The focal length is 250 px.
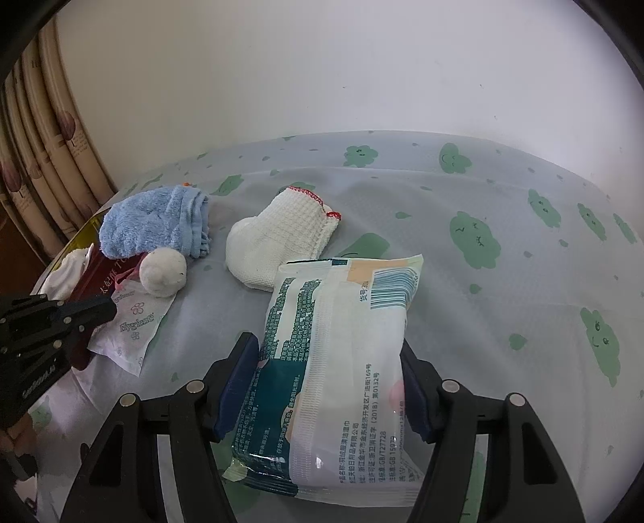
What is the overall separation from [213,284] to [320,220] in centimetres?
9.8

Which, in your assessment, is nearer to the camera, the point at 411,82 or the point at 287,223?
the point at 287,223

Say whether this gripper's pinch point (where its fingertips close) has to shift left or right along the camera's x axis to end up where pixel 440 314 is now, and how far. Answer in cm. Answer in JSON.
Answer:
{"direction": "right", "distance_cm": 7.0}

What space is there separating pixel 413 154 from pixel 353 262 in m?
0.22

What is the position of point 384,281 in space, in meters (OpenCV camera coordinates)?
(0.030, 0.004, 0.117)

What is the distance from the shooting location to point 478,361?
0.11 meters

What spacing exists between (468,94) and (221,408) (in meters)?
0.41

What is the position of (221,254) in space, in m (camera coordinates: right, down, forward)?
(-0.089, -0.016, 0.210)

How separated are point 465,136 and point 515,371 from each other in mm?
327

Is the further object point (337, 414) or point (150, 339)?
point (150, 339)

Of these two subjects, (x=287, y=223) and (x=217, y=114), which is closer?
(x=287, y=223)

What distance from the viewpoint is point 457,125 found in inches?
10.75

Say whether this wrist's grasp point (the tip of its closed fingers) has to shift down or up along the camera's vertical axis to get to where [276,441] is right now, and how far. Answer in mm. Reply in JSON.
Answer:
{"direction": "down", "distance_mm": 30}

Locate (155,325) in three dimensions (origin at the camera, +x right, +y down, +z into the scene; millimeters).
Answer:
(-134, 43, 167)

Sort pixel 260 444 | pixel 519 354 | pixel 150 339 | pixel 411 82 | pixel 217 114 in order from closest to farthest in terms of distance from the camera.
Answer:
1. pixel 260 444
2. pixel 519 354
3. pixel 150 339
4. pixel 411 82
5. pixel 217 114

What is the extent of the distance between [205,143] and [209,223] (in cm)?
31.9

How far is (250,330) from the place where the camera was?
0.15 m

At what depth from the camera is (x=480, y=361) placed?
10.9cm

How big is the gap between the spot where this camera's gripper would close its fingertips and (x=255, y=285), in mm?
67

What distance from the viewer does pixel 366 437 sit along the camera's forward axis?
74 mm

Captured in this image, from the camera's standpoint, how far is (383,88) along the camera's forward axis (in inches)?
10.86

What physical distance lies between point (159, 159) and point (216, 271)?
56.3 cm

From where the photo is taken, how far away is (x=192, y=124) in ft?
1.35

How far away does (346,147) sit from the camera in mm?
319

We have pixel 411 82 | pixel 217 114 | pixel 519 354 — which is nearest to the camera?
pixel 519 354

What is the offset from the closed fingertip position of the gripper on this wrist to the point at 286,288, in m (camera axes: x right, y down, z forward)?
(-0.021, -0.028, 0.011)

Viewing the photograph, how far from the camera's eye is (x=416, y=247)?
174mm
